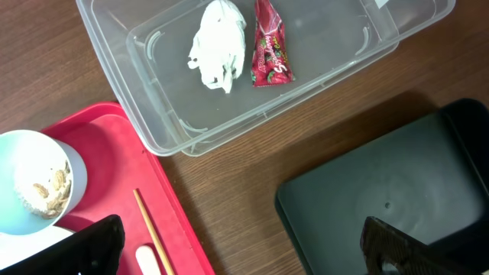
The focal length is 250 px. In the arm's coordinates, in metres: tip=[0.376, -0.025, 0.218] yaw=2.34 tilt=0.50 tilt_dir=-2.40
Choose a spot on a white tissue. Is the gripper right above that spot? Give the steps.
White tissue: at (218, 44)
Where the gripper would land: (240, 176)
Offset right in the picture ≈ -0.028 m
Offset up in the picture ≈ 0.159 m
Picture right, in the arm's axes = (cos(yaw), sin(yaw)) = (cos(2.34), sin(2.34)) = (-0.696, 0.718)
Picture up, in the arm's axes = (-sin(yaw), cos(yaw)) = (-0.718, -0.696)
Move = offset right · picture right + offset up · picture up = -0.028 · (-0.696, 0.718) + 0.159 · (-0.718, -0.696) = (-0.095, -0.131) m
Goal = tip + move = (0.376, -0.025) + (-0.095, -0.131) = (0.281, -0.156) m
Length of the move = √((-0.095)² + (-0.131)²) = 0.162 m
Lined up (within 0.02 m)? 0.162 ≥ 0.02, so no
